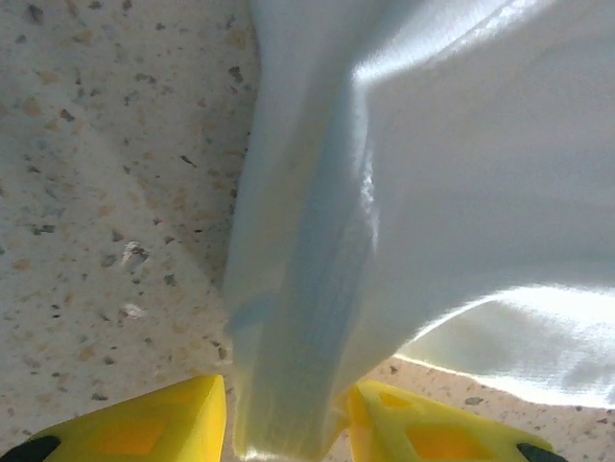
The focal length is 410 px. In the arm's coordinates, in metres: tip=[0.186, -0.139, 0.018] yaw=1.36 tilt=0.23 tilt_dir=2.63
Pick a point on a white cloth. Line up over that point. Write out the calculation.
White cloth: pixel (428, 183)
Spot straight below the gripper: (286, 399)
Offset right in the image ≈ 0.032 m
Offset up in the image ≈ 0.048 m
Image right, in the arm's axes = (cos(yaw), sin(yaw)) = (cos(1.36), sin(1.36)) = (0.209, 0.978)
Image up, in the arm's axes = (-sin(yaw), cos(yaw)) = (-0.978, 0.209)
Move = offset right × image right + offset up × image up = 0.032 × (0.209, 0.978) + 0.048 × (-0.978, 0.209) = (-0.040, 0.041) m
Goal = tip + move = (0.186, -0.139) + (-0.040, 0.041) = (0.146, -0.098) m
Length of the move = √((-0.040)² + 0.041²) = 0.057 m
Lined up before moving (within 0.02 m)? 0.057 ≥ 0.02, so no
